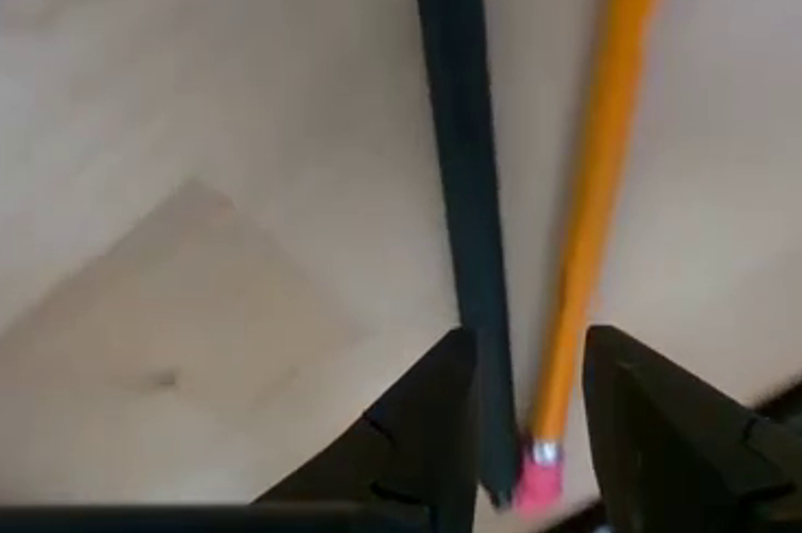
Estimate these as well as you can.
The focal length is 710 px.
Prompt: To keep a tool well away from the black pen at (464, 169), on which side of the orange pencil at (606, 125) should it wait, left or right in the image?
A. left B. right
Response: B. right

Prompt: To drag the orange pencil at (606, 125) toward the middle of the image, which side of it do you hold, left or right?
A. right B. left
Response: B. left

